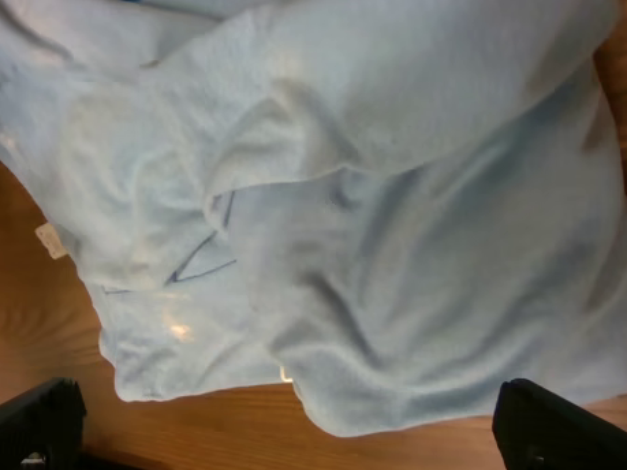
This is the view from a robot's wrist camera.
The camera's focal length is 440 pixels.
Along the approach direction, how far is the small white tag at (48, 235) past the fingertips? -> 23.0 centimetres.
In the wrist cam, what up/down offset separates the end effector's pointing axis from the fabric at (314, 167)? -> Up by 2.2 centimetres.
From where this photo was taken, how far away is the fabric at (314, 167)? -> 18.2 centimetres.
